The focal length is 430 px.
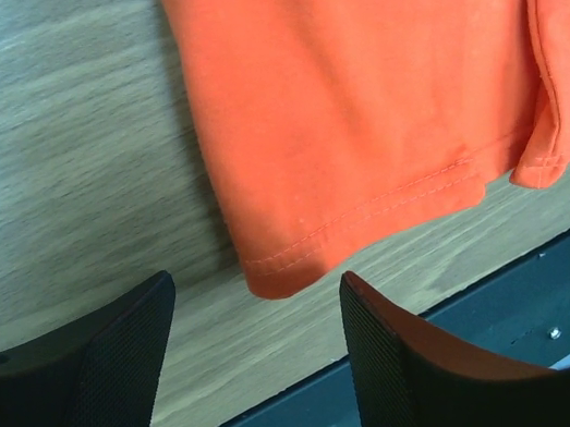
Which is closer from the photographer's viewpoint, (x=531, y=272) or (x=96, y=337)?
(x=96, y=337)

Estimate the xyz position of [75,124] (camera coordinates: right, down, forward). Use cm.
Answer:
(-5.8, -2.5, 11.6)

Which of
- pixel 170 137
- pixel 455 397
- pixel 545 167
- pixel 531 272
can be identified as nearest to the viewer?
pixel 455 397

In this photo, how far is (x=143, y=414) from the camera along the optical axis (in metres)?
0.113

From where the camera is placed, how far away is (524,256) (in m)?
0.245

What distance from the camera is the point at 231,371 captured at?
0.185 metres

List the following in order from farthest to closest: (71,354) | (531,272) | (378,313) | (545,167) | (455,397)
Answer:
(531,272) → (545,167) → (378,313) → (71,354) → (455,397)

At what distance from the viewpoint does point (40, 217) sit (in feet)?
0.403

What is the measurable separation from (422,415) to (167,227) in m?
0.100

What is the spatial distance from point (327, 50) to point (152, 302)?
9.3cm

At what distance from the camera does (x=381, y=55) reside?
14.3 cm

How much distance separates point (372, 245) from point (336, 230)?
0.120 ft

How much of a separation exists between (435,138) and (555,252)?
0.477 ft

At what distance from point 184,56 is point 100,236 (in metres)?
0.062

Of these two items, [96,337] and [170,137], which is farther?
[170,137]

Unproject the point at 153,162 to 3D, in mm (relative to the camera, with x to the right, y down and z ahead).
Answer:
(-41, -16, 130)

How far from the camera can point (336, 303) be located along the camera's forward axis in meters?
0.194

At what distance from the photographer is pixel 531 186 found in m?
0.187

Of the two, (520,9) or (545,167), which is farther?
(545,167)

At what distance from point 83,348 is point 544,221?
0.240 m

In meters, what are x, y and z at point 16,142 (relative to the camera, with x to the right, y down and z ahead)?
(-0.072, -0.019, 0.112)

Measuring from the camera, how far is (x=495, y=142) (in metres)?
0.176

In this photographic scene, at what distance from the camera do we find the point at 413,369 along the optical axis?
7.3 centimetres
